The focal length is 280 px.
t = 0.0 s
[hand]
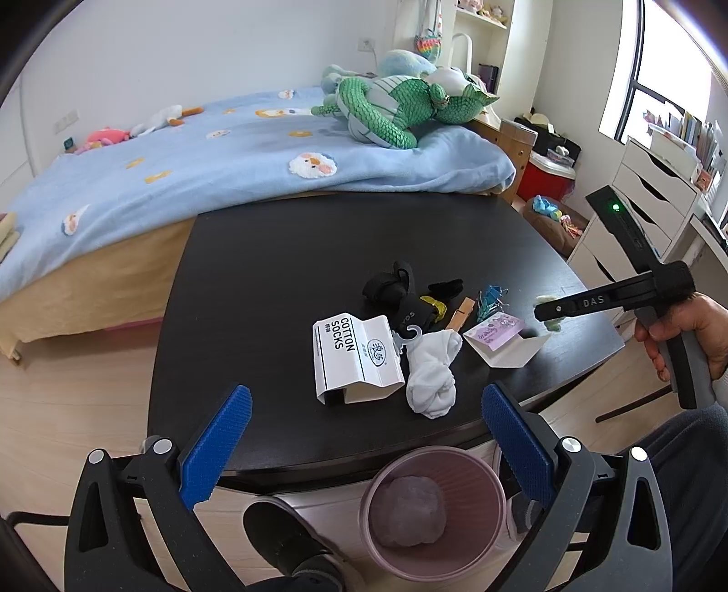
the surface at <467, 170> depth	18.4 in
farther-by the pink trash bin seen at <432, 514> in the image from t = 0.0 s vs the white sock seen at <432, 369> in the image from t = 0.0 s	8.3 in
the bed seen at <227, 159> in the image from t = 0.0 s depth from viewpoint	18.0 in
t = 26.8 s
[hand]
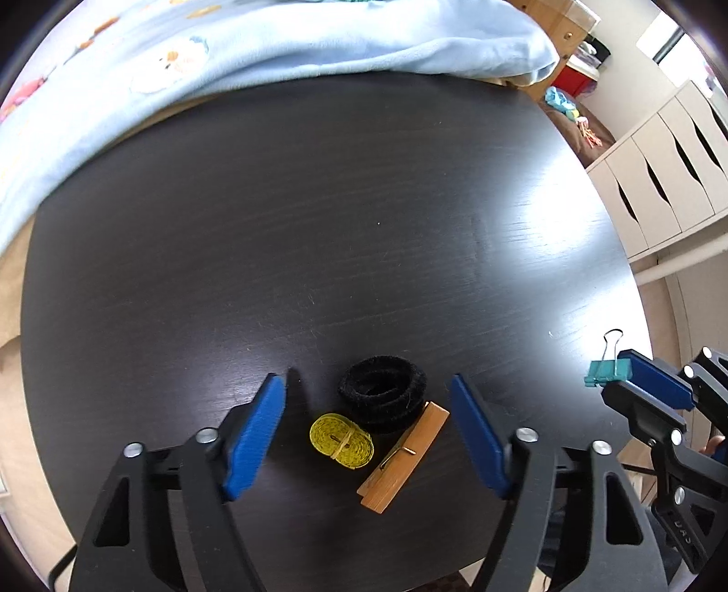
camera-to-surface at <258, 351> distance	5.1 in
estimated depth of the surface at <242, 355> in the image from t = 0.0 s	9.4 in
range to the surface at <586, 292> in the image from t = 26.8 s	6.5 in
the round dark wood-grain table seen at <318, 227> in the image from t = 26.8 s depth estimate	5.9 in
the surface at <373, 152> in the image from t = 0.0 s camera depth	17.9 in
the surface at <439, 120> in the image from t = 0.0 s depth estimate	22.2 in
